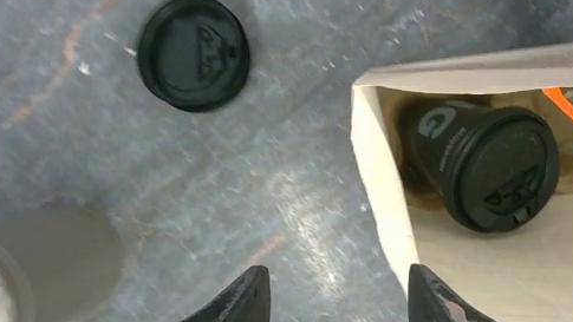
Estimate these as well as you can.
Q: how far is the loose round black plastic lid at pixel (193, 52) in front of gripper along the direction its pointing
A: The forward offset of the loose round black plastic lid at pixel (193, 52) from the gripper's fingertips along the gripper's axis is 29.5 cm.
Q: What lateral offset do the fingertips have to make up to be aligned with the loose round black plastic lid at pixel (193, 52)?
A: The lateral offset of the loose round black plastic lid at pixel (193, 52) from the gripper fingertips is 12.2 cm left.
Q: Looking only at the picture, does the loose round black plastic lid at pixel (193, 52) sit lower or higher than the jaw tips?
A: The loose round black plastic lid at pixel (193, 52) is higher in the picture.
